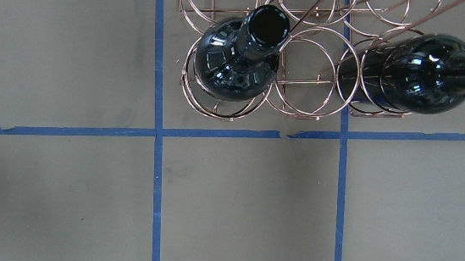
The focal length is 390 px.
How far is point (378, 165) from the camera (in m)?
0.506
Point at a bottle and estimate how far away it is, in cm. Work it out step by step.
Pixel: (236, 62)
Edges: (231, 18), (260, 92)
Span in the image = √((260 - 231)² + (92 - 18)²) = 79 px
Actual span ≈ 6.4 cm
Depth = focal length × actual span / span in the image = 390 × 6.4 / 79 = 31.6 cm
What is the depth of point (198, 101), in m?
0.481
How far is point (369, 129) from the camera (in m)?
0.502
